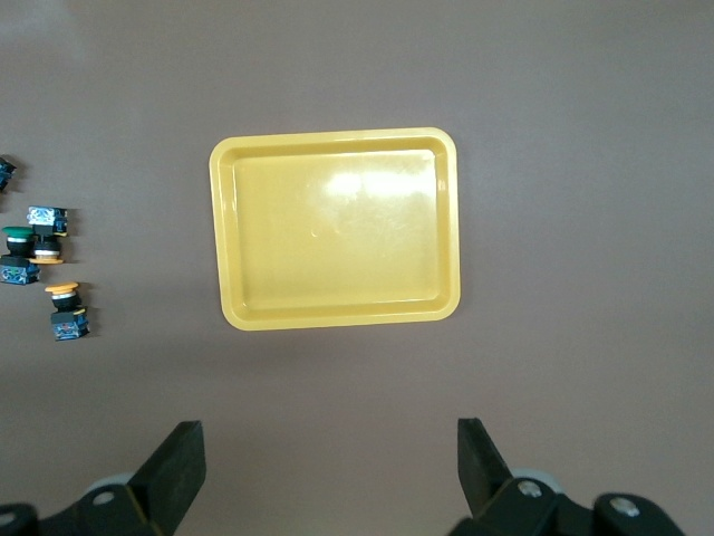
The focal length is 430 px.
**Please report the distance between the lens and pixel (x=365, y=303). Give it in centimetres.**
62.8 cm.

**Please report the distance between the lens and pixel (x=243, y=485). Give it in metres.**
0.655 m.

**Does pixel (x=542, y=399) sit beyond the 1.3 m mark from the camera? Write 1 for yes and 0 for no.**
0

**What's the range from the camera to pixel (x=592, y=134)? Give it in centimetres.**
60.3 cm.

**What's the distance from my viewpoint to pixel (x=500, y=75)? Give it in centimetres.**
59.3 cm.

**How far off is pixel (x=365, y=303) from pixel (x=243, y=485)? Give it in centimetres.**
33.7 cm.

